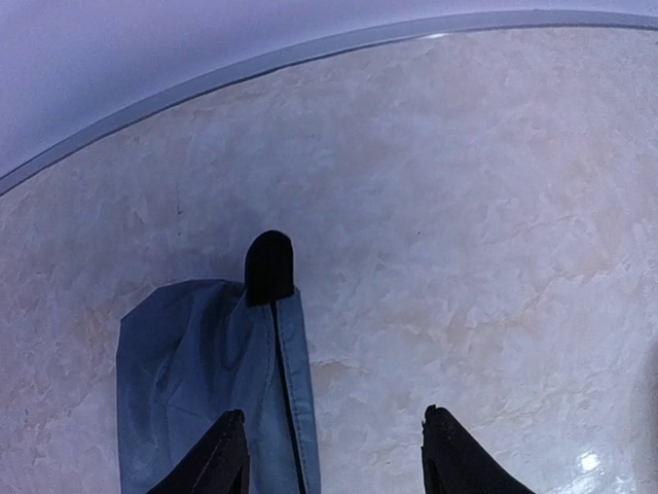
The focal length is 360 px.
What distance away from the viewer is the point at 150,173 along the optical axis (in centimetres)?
24.7

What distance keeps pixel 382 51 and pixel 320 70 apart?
0.05 meters

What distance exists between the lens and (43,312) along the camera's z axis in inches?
8.98

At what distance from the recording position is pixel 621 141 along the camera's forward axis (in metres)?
0.22

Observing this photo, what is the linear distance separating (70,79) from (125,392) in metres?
0.25

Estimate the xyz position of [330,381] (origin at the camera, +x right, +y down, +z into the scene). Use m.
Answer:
(0.000, 0.077, 0.201)

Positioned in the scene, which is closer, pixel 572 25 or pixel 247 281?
pixel 247 281

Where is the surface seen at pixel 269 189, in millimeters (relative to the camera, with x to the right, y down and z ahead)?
(-39, -38, 234)

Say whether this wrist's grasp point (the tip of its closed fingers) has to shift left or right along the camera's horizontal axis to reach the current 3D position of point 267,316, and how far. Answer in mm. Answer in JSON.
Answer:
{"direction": "left", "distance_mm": 33}

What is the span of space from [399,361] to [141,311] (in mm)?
149

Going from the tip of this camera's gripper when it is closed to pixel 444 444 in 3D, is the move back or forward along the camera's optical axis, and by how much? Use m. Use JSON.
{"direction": "back", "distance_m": 0.019}

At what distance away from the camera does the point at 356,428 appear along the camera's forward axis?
19.3cm

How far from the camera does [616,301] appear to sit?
0.19 m

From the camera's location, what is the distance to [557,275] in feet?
0.67

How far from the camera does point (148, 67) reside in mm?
254

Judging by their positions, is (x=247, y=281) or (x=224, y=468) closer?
(x=224, y=468)

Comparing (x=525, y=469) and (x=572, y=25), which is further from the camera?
(x=572, y=25)

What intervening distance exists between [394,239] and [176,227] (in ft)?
0.48

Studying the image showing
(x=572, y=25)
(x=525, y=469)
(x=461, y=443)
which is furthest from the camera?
(x=572, y=25)

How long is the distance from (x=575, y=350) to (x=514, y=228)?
0.09m

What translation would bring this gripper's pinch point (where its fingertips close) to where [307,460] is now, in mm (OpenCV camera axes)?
(-14, 75, 96)

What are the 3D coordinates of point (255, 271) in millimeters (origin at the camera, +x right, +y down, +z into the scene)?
(-37, 12, 179)

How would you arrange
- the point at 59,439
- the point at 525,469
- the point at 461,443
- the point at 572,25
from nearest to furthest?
the point at 461,443, the point at 525,469, the point at 59,439, the point at 572,25

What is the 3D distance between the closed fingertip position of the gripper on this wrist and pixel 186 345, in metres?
0.11

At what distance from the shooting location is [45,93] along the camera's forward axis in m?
0.23

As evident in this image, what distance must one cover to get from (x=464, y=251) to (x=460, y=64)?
0.498 feet

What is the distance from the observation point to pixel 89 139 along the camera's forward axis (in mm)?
265
